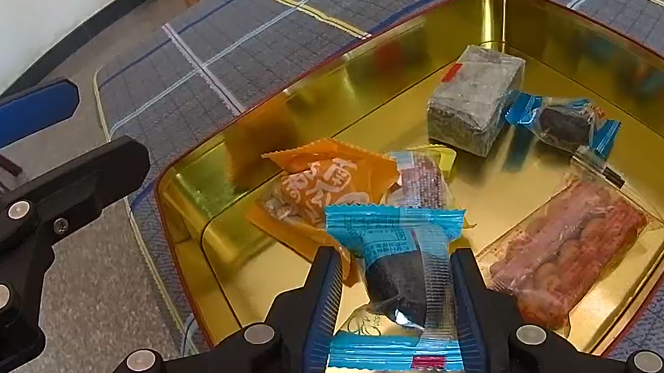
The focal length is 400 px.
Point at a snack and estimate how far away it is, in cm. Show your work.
Location: (479, 85)
Opposite edges: (440, 83), (504, 111)
Apparent span = √((504 - 440)² + (111 - 83)²) = 70 px
Actual span ≈ 3.7 cm
Depth = focal length · actual span / apparent span = 400 · 3.7 / 70 = 21.1 cm
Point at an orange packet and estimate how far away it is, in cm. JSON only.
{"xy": [324, 173], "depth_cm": 16.9}
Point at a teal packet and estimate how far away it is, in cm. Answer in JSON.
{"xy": [399, 246], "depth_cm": 11.0}
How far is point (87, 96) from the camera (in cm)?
167.1
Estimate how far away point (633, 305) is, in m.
0.124
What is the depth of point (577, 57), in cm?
22.0
